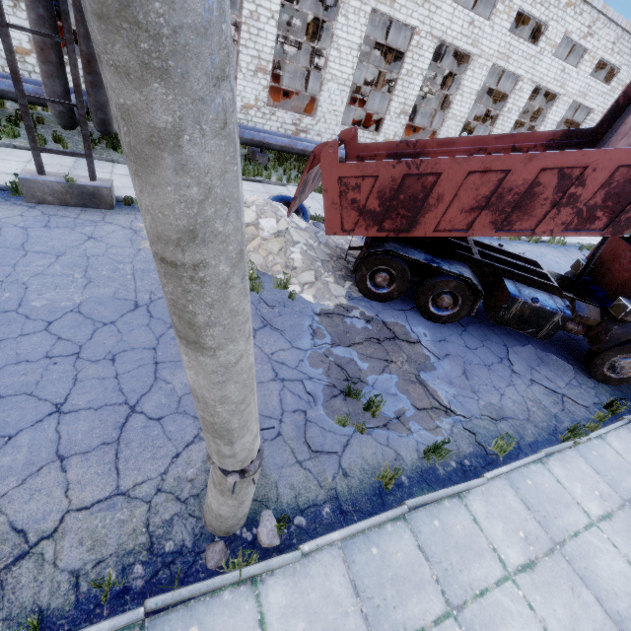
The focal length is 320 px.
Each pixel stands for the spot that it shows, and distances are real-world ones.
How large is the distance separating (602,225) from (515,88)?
72.2 feet

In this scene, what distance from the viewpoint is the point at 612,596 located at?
4023 mm

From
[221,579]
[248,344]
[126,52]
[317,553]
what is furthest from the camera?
[317,553]

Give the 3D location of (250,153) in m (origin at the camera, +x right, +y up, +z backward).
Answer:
(-2.99, 7.51, -14.60)

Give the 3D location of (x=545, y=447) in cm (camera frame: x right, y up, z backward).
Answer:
(415, -237, -569)

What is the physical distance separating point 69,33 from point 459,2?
31799 millimetres

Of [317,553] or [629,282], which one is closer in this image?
[317,553]

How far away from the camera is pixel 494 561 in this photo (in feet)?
13.1

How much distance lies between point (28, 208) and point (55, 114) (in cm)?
365

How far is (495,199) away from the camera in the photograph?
5.85 meters

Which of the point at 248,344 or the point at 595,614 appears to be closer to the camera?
the point at 248,344

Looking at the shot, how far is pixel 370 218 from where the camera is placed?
6.57m

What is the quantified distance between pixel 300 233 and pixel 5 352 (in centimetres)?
623

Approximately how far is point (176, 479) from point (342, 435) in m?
2.29

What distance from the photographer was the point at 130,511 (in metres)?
3.43

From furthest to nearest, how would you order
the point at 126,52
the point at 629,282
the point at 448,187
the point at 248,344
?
the point at 629,282
the point at 448,187
the point at 248,344
the point at 126,52

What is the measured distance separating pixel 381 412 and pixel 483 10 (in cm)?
3759

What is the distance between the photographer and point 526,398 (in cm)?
659

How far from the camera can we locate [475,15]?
1731 cm

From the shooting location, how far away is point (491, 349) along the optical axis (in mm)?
7676

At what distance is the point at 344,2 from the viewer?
15.0m

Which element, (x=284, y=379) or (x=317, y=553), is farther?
(x=284, y=379)

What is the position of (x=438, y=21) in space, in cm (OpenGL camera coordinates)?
(656, 1573, -1686)
